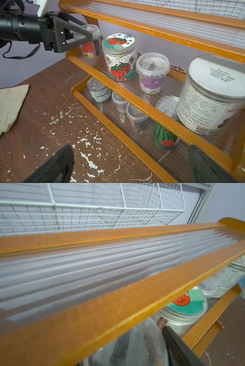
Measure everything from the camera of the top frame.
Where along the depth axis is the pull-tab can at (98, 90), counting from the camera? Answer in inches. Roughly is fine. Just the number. 16
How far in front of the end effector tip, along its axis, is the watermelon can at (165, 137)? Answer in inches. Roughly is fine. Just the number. 5
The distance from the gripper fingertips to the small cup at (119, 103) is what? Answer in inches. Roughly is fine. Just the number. 11
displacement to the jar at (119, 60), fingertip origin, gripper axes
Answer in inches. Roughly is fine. 1 to the left, 0 up, 8 forward
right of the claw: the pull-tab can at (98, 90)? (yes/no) No
